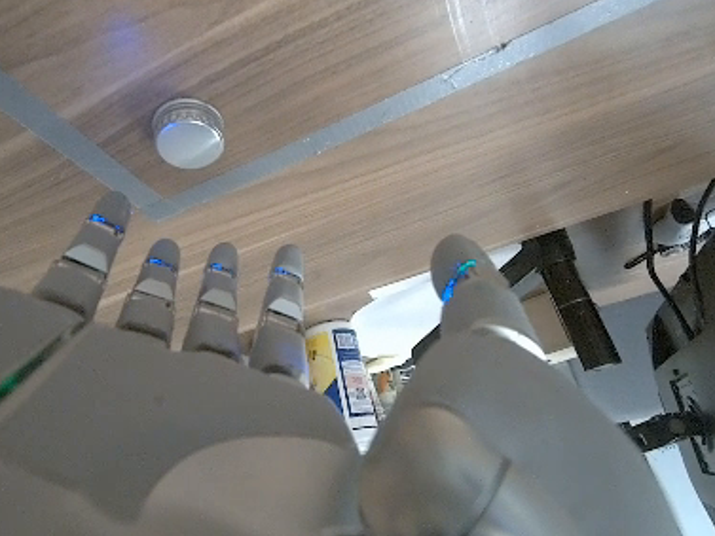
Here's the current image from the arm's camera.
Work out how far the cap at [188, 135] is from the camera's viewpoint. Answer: Approximately 21.1 cm.
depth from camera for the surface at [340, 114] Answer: It's roughly 24.8 cm from the lens.
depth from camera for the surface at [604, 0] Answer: Its depth is about 22.9 cm.
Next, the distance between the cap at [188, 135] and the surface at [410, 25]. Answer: The distance is about 12.4 cm.
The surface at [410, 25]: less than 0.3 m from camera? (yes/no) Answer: yes
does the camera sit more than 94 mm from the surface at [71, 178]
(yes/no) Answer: yes
